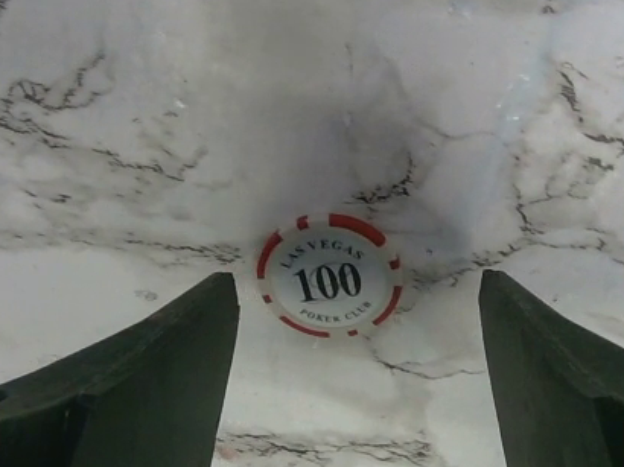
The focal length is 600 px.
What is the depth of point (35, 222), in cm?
16.2
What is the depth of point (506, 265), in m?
0.165
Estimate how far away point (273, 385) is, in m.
0.188
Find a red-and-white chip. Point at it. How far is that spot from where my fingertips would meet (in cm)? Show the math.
Where the fingertips would meet: pixel (358, 284), depth ≈ 14.9 cm
Red-and-white chip: pixel (329, 274), depth ≈ 16.7 cm
Forward = object depth − fingertip depth = 16.7 − 14.9 = 1.8 cm
Right of the fingertips ≈ -0.9 cm
Down from the fingertips ≈ 0.0 cm
Straight-line distance = √(forward² + right² + down²) = √(1.8² + (-0.9)² + 0.0²) = 2.0 cm
